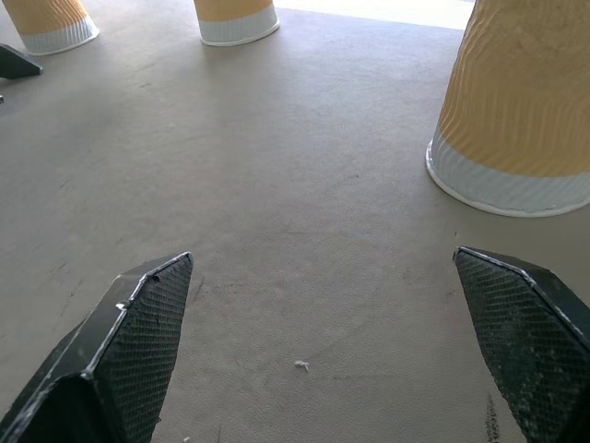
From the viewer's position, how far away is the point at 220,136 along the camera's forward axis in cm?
21.5

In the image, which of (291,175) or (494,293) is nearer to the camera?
(494,293)

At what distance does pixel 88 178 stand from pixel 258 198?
103 mm

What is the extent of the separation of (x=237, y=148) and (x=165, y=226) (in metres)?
0.06

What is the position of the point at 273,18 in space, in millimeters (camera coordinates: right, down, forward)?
(-13, -178, 317)

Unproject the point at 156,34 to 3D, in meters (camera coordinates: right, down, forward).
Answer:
(-0.129, -0.184, 0.354)

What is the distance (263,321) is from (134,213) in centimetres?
9.1

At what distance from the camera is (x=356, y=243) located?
0.15 metres

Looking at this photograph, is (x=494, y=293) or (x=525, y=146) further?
(x=525, y=146)

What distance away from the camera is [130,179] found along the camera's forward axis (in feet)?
0.65

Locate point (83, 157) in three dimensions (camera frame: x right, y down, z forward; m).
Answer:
(-0.124, -0.039, 0.219)

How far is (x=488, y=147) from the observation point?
0.488ft

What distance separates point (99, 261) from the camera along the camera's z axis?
0.16 m

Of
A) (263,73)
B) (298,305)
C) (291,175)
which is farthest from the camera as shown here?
(263,73)

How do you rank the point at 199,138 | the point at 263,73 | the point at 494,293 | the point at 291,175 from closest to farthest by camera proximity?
the point at 494,293 < the point at 291,175 < the point at 199,138 < the point at 263,73

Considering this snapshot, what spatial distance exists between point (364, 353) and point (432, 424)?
27 mm

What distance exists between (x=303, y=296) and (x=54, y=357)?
87mm

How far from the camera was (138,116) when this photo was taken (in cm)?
24.4

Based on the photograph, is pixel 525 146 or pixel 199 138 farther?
pixel 199 138

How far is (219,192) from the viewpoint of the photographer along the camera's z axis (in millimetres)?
181

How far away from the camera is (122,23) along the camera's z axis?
39.5 centimetres

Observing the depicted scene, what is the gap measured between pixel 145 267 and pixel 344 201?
102mm

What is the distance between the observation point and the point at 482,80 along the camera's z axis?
0.14 metres
